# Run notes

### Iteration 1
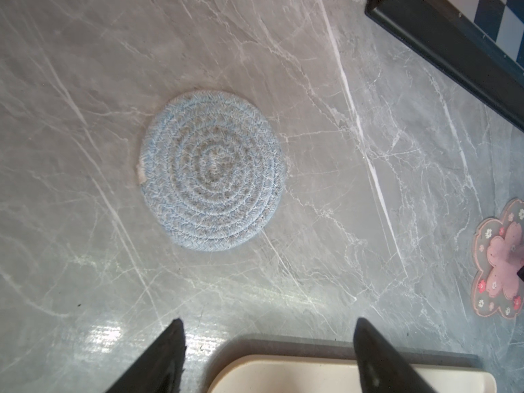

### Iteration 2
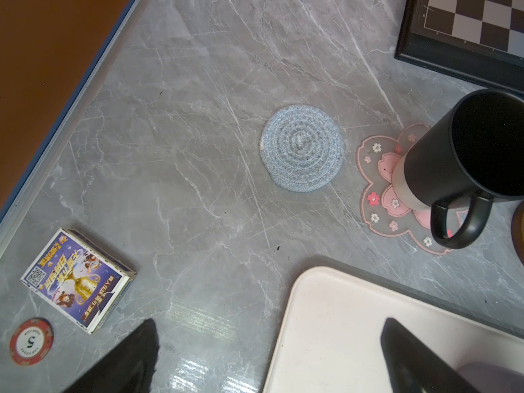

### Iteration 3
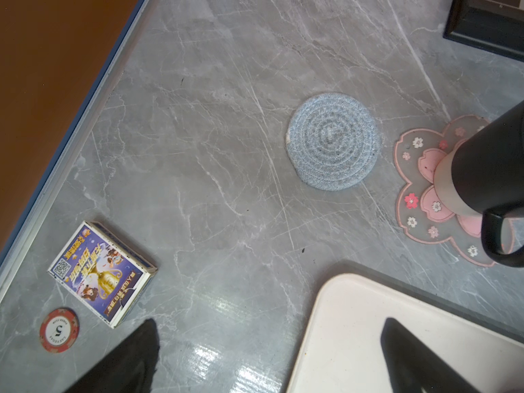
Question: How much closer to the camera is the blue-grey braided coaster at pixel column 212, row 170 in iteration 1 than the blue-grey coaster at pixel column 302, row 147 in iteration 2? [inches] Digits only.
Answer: 4.6

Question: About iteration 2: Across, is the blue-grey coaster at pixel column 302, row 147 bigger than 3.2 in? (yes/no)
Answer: Yes

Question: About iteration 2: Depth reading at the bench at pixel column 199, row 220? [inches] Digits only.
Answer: 10.5

